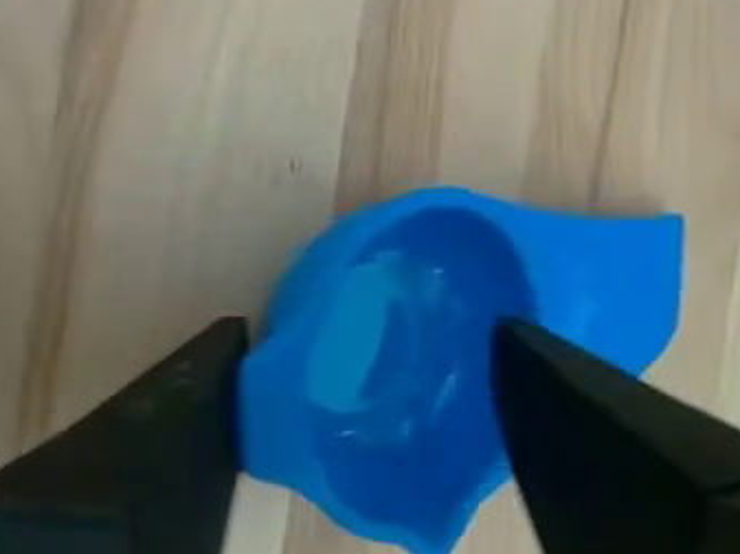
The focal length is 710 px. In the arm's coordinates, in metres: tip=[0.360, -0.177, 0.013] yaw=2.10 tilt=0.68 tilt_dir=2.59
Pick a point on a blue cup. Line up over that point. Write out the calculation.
Blue cup: at (402, 372)
Going straight down, the gripper lands at: (358, 355)
Gap right in the image ≈ 0.008 m
Gap up in the image ≈ -0.004 m
Image right, in the arm's axes = (cos(yaw), sin(yaw)) = (cos(2.10), sin(2.10)) = (-0.505, 0.863)
Image up, in the arm's axes = (-sin(yaw), cos(yaw)) = (-0.863, -0.505)
Move = gap right × image right + gap up × image up = 0.008 × (-0.505, 0.863) + (-0.004) × (-0.863, -0.505) = (-0.001, 0.009) m
Target = tip + move = (0.360, -0.177) + (-0.001, 0.009) = (0.359, -0.168) m
Length of the move = √((-0.001)² + 0.009²) = 0.009 m
Already lined up (within 0.02 m)? 0.009 < 0.02, so yes
